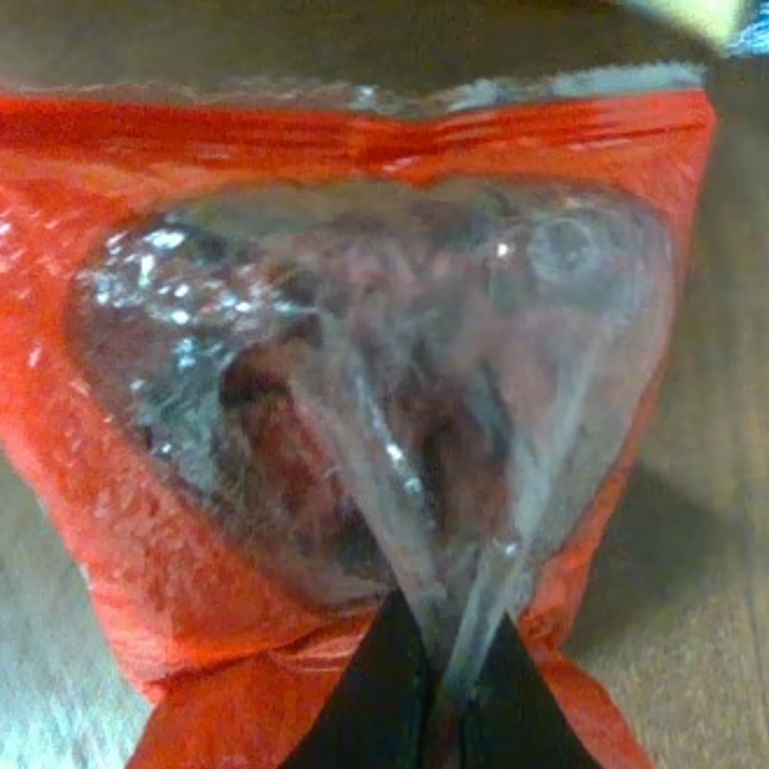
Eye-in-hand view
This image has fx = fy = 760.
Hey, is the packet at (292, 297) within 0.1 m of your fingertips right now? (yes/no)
yes
